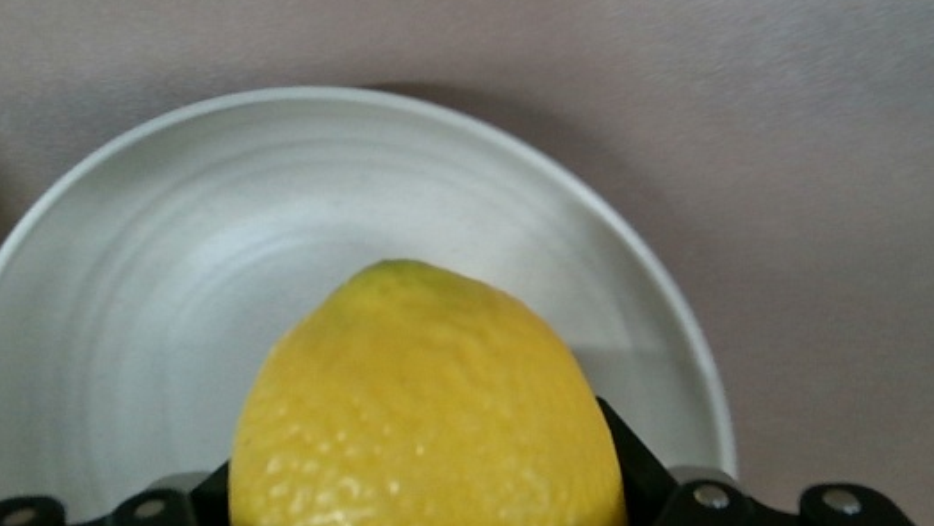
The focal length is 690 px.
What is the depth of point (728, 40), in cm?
16.7
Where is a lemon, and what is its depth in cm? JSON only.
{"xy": [428, 427], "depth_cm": 10.0}
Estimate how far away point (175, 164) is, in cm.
15.9
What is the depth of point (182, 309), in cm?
17.5
